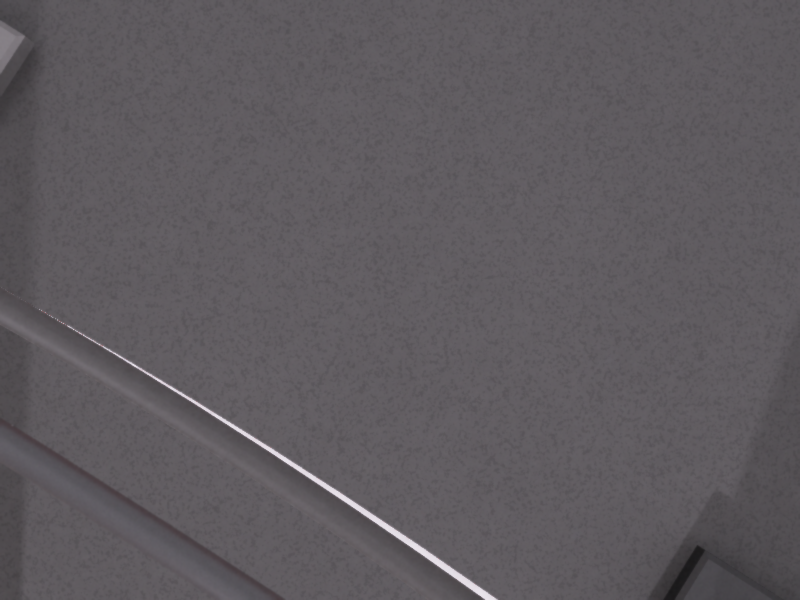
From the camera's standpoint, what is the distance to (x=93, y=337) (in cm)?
41.7

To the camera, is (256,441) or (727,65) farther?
(727,65)

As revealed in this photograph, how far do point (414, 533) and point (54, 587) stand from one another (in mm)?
136

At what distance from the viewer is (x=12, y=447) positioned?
15.7cm

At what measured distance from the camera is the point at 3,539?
0.41 metres

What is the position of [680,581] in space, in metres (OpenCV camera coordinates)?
(0.103, 0.103, 0.405)

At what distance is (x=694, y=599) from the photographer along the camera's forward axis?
398 mm

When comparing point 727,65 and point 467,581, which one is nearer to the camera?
point 467,581

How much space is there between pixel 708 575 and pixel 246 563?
0.555 ft

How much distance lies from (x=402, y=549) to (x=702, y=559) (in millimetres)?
185

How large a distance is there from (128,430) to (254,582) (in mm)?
270

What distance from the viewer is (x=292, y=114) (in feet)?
1.38

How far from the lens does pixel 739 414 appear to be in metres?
0.41

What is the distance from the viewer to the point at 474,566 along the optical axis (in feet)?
1.35

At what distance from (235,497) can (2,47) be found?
18.7 cm

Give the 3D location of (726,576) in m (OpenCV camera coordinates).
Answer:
(0.117, 0.099, 0.398)

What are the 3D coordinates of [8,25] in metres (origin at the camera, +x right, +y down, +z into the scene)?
(-0.144, -0.101, 0.408)

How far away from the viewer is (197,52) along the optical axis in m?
0.42

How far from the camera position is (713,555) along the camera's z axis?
40.1 cm

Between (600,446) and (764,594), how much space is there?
0.254 ft
